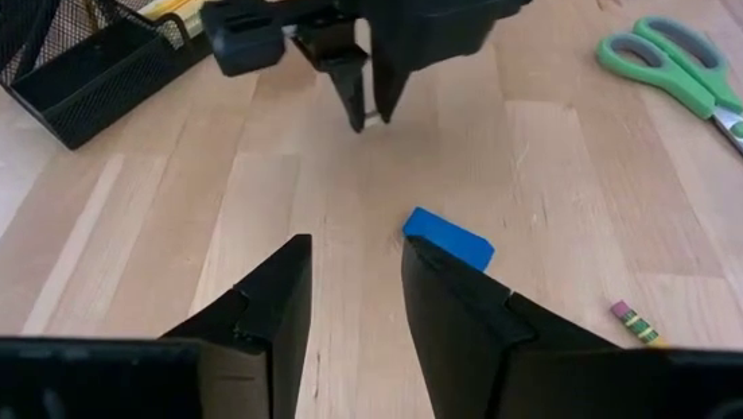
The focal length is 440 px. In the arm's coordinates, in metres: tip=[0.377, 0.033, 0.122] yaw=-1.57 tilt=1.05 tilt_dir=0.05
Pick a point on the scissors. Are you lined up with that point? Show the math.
Scissors: at (683, 68)
Where the gripper would land if it went straight down: (362, 393)
Error right in the image ≈ 0.240 m
Error up in the image ≈ 0.205 m
Image right, in the arm's axes = (cos(yaw), sin(yaw)) = (cos(-1.57), sin(-1.57)) = (0.001, -1.000)
Image up, in the arm's axes = (-sin(yaw), cos(yaw)) = (1.000, 0.001)
Move = error right * image right + error up * image up = 0.240 * (0.001, -1.000) + 0.205 * (1.000, 0.001) = (0.205, -0.240) m
New position = tip + move = (0.377, 0.033) + (0.205, -0.240) = (0.582, -0.207) m
Length of the move = sqrt(0.205^2 + (-0.240)^2) = 0.316 m
Lined up (within 0.02 m)? 0.316 >= 0.02, so no
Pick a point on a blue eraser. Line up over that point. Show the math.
Blue eraser: at (467, 245)
Where the gripper would land if it went straight down: (362, 393)
Error right in the image ≈ 0.063 m
Error up in the image ≈ 0.074 m
Image right, in the arm's axes = (cos(yaw), sin(yaw)) = (cos(-1.57), sin(-1.57)) = (0.001, -1.000)
Image up, in the arm's axes = (-sin(yaw), cos(yaw)) = (1.000, 0.001)
Move = error right * image right + error up * image up = 0.063 * (0.001, -1.000) + 0.074 * (1.000, 0.001) = (0.074, -0.063) m
New position = tip + move = (0.377, 0.033) + (0.074, -0.063) = (0.451, -0.030) m
Length of the move = sqrt(0.074^2 + (-0.063)^2) = 0.097 m
Lined up already (within 0.02 m)? 0.097 >= 0.02, so no
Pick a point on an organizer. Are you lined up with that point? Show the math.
Organizer: at (78, 55)
Where the gripper would land if it went straight down: (362, 393)
Error right in the image ≈ -0.210 m
Error up in the image ≈ 0.242 m
Image right, in the arm's axes = (cos(yaw), sin(yaw)) = (cos(-1.57), sin(-1.57)) = (0.001, -1.000)
Image up, in the arm's axes = (-sin(yaw), cos(yaw)) = (1.000, 0.001)
Move = error right * image right + error up * image up = -0.210 * (0.001, -1.000) + 0.242 * (1.000, 0.001) = (0.242, 0.210) m
New position = tip + move = (0.377, 0.033) + (0.242, 0.210) = (0.619, 0.243) m
Length of the move = sqrt(0.242^2 + 0.210^2) = 0.320 m
Lined up (within 0.02 m)? 0.320 >= 0.02, so no
